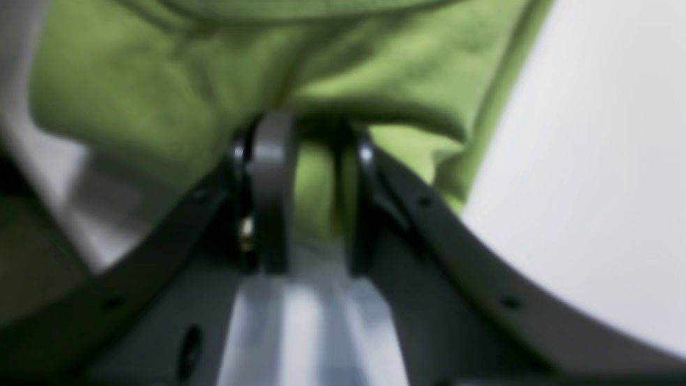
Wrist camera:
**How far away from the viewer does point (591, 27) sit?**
It's about 153 mm away.

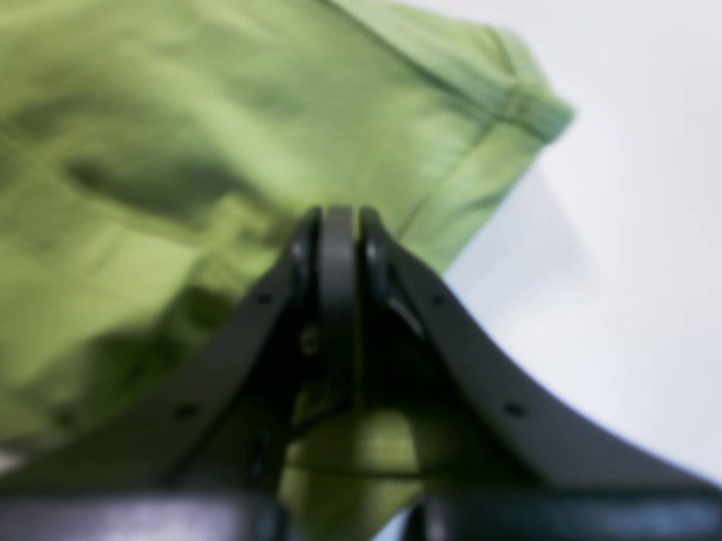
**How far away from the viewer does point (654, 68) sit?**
It's about 156 mm away.

